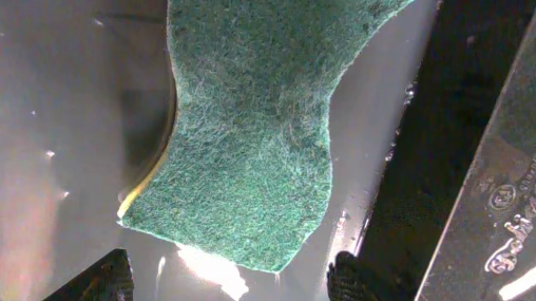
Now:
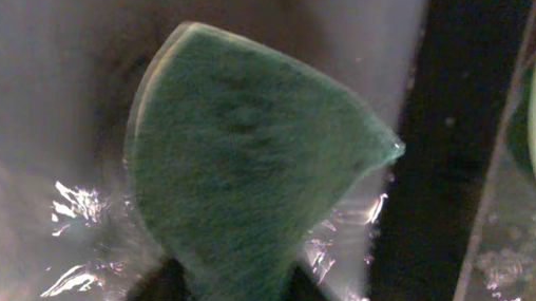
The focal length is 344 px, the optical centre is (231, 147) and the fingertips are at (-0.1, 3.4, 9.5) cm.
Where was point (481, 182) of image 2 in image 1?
[494, 101]
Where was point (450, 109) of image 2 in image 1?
[473, 27]
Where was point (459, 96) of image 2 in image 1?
[484, 14]
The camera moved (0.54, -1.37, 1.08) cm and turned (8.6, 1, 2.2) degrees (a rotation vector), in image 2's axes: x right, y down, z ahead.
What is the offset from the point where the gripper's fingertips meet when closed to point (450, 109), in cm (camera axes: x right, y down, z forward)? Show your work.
Same point in image 1: (473, 27)
Lens distortion: small
With the camera's turn undone = (473, 27) rotated by (-8.6, -1, -2.2) degrees = (451, 75)
Disparity in y = 75 − 109 = -34 px
Pixels from centre = 75 − 147 = -72 px
Depth = (focal length × move down − pixels from centre × move ahead) ÷ disparity = (344 × (-1.37) − (-72) × 1.08) ÷ (-34) = (-471.28 − (-77.76)) ÷ (-34) = -393.52 ÷ (-34) = 11.6 cm
Right of the camera = (x − centre x) × depth ÷ focal length = (450 − 231) × 11.6 ÷ 344 = 7.4 cm
Down from the camera = (y − centre y) × depth ÷ focal length = (109 − 147) × 11.6 ÷ 344 = -1.3 cm
Offset = (right, down, depth) − fingertips = (7.4, -1.3, 11.6) − (-0.1, 3.4, 9.5) = (7.5, -4.7, 2.1) cm
Between the fingers? no
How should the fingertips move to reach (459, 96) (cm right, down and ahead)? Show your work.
Same point in image 1: (484, 14)
Lens distortion: small
With the camera's turn undone = (484, 14) rotated by (-8.6, -1, -2.2) degrees = (460, 63)
Disparity in y = 63 − 96 = -33 px
Pixels from centre = 63 − 147 = -84 px
Depth = (focal length × move down − pixels from centre × move ahead) ÷ disparity = (344 × (-1.37) − (-84) × 1.08) ÷ (-33) = (-471.28 − (-90.72)) ÷ (-33) = -380.56 ÷ (-33) = 11.5 cm
Right of the camera = (x − centre x) × depth ÷ focal length = (459 − 231) × 11.5 ÷ 344 = 7.6 cm
Down from the camera = (y − centre y) × depth ÷ focal length = (96 − 147) × 11.5 ÷ 344 = -1.7 cm
Offset = (right, down, depth) − fingertips = (7.6, -1.7, 11.5) − (-0.1, 3.4, 9.5) = (7.7, -5.1, 2.0) cm
Between the fingers? no
